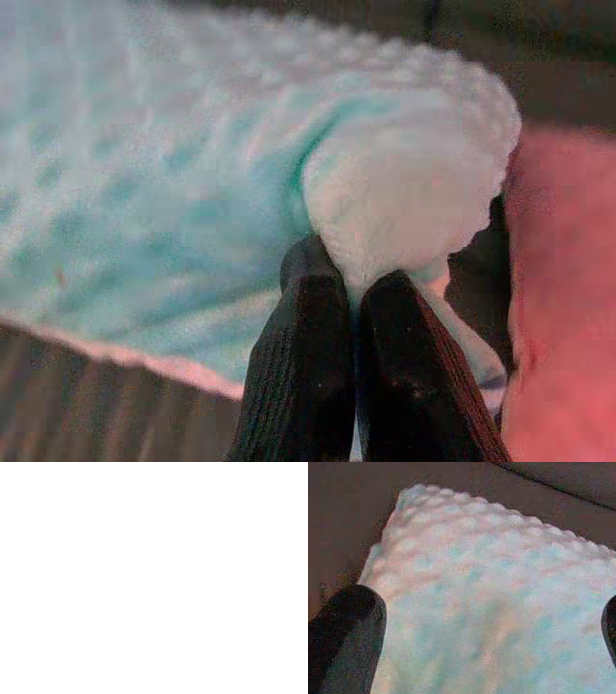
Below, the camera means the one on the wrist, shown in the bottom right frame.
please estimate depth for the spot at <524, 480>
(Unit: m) 0.395m.
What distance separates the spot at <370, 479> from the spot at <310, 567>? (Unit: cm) 10.4cm.
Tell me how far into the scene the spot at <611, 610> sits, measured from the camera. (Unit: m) 0.100m.
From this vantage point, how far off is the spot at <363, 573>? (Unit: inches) 8.4in.
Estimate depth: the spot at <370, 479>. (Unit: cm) 29.8cm.
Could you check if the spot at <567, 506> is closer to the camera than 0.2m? Nope.
